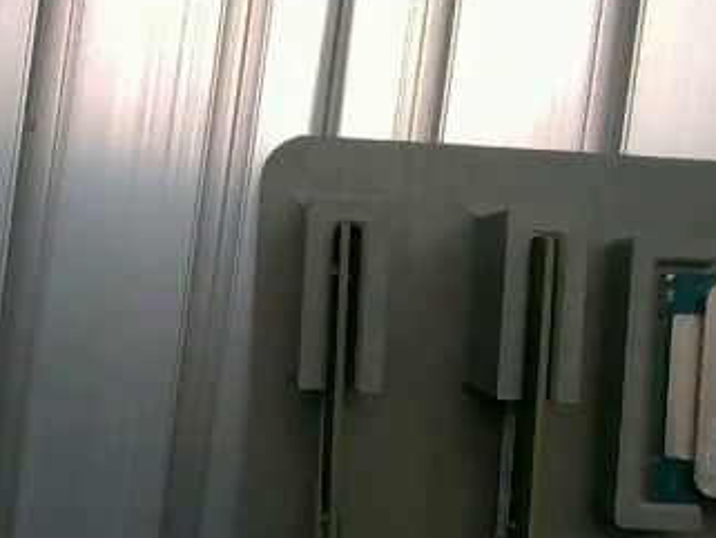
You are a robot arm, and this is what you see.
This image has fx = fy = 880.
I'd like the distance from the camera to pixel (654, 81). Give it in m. About 0.199 m.
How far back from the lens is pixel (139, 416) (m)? About 0.185 m.
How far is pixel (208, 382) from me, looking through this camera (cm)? About 18.7 cm.
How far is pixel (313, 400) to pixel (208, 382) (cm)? About 2.3 cm.
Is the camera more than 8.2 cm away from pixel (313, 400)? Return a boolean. True
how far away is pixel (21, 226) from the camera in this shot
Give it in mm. About 183 mm.
